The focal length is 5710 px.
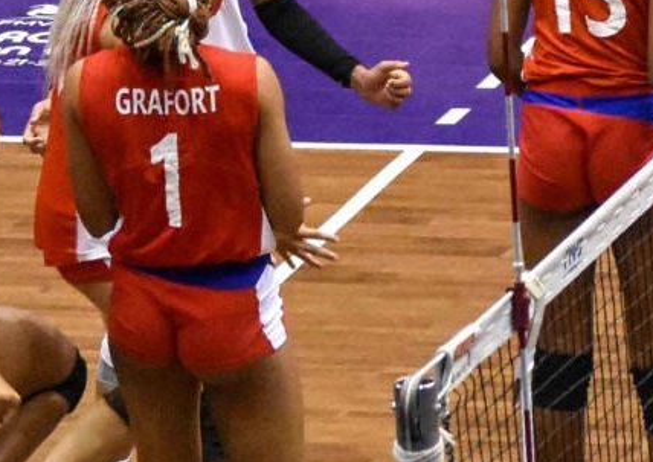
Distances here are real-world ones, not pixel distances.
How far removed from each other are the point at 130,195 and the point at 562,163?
209 centimetres

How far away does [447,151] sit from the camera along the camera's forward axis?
886 inches

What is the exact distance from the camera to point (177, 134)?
11859 millimetres

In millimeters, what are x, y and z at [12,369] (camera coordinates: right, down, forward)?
(-738, 327, 13453)

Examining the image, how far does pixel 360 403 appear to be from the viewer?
17.3 m

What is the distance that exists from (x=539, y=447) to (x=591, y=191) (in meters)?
0.66

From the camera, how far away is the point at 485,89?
24.1 m

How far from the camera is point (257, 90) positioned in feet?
38.9

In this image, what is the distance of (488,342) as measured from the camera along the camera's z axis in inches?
417

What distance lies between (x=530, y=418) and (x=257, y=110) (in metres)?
1.48

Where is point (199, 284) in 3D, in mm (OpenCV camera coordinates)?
(-270, 113, 12097)

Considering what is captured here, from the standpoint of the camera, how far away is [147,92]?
11.9 metres

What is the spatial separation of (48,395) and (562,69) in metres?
1.48

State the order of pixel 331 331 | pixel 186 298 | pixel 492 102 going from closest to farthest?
pixel 186 298 → pixel 331 331 → pixel 492 102

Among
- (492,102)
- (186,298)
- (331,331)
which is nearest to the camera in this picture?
(186,298)

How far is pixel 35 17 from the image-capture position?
2596 cm

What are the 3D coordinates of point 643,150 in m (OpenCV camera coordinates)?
(0.77, -0.20, 13.82)

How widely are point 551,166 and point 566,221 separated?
0.57 ft

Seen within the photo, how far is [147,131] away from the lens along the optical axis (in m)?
11.9

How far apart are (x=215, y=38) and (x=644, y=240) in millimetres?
1235

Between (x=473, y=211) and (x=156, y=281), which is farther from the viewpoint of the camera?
(x=473, y=211)

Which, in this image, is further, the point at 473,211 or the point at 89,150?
the point at 473,211

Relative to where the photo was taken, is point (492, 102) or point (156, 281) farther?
point (492, 102)
